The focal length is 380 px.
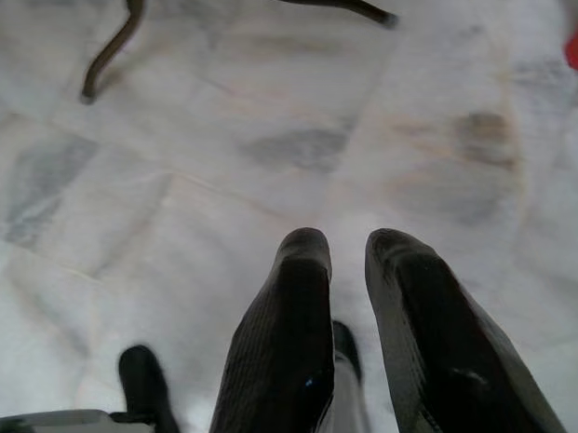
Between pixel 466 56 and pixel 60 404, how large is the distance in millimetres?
986

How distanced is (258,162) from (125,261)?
308mm

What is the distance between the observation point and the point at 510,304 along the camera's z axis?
58.9 cm

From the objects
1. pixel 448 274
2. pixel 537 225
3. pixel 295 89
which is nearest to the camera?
pixel 448 274

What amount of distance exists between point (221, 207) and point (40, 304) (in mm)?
390

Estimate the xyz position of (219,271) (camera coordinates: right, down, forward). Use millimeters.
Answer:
(-122, 96, 663)

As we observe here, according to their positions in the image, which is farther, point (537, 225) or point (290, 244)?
point (537, 225)

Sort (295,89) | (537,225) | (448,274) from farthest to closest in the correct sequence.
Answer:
(295,89)
(537,225)
(448,274)

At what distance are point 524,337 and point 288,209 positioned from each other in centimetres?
42.4

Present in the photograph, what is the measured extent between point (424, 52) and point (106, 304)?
773 millimetres

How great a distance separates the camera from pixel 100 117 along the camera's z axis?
0.804 m

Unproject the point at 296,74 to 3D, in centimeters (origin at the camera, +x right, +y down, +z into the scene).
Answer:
(1.6, -29.0, 77.0)

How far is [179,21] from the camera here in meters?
0.823

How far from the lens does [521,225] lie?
2.006ft

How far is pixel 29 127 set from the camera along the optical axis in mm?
827

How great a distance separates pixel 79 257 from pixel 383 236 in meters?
0.762

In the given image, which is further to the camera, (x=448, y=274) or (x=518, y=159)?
(x=518, y=159)

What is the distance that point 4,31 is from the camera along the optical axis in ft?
2.896

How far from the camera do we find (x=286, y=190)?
0.677 m

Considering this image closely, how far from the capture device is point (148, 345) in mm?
660

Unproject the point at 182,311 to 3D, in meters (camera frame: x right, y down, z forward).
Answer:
(-0.185, 0.166, 0.660)

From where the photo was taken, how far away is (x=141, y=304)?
0.676 meters

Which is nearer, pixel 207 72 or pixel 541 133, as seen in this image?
pixel 541 133
